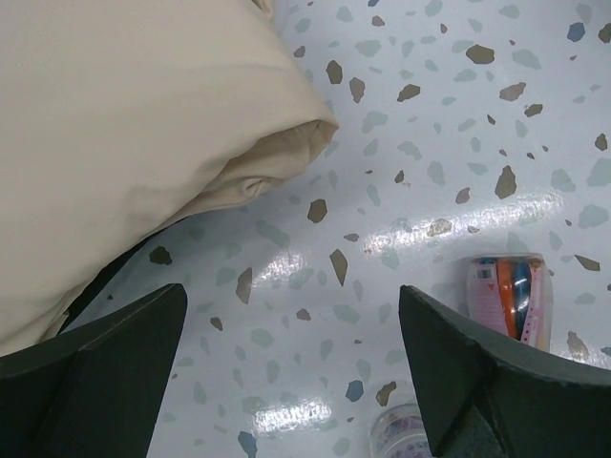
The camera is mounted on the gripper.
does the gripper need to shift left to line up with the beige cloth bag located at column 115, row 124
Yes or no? Yes
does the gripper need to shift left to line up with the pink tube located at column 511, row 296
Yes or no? No
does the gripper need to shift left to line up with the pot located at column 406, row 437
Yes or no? No
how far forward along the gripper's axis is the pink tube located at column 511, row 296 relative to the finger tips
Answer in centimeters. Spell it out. Four centimetres
